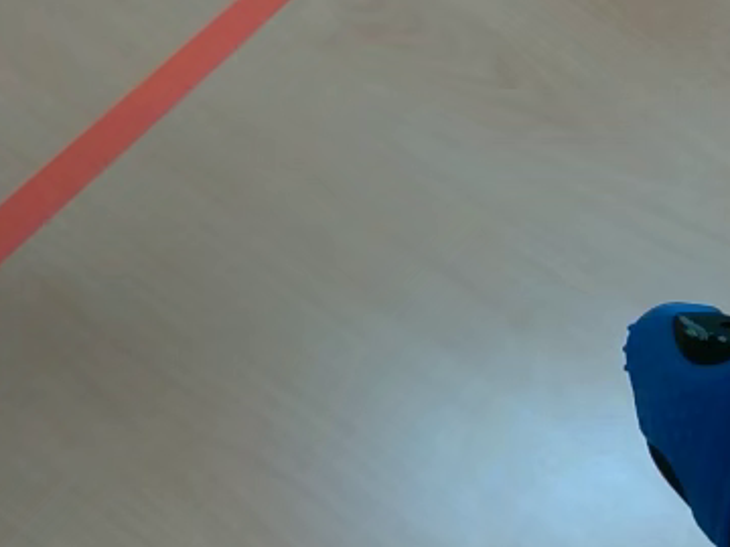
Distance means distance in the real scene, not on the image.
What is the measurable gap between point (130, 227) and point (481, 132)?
0.171 meters

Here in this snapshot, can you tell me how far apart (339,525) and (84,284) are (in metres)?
0.140

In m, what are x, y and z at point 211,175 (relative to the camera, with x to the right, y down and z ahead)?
(-0.068, -0.043, 0.355)

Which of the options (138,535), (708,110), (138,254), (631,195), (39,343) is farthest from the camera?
(708,110)

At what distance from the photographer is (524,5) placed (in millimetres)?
435

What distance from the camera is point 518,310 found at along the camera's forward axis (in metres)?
0.343

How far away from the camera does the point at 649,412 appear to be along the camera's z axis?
10.6 cm

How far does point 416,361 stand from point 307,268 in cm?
6.1

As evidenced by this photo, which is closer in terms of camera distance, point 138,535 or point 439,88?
point 138,535

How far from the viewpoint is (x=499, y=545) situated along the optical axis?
0.293 m

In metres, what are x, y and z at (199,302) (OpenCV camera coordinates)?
(-0.067, 0.012, 0.324)

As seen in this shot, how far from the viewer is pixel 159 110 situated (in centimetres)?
36.8

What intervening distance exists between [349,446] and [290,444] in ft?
0.074

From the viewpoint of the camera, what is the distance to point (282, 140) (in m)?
0.369

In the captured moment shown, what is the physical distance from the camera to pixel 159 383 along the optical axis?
1.004 ft

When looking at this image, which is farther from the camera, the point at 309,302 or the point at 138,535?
the point at 309,302

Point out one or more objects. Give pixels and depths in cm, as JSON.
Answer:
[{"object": "wooden table", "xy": [327, 94], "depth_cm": 38.7}]

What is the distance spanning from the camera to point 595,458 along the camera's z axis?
315mm
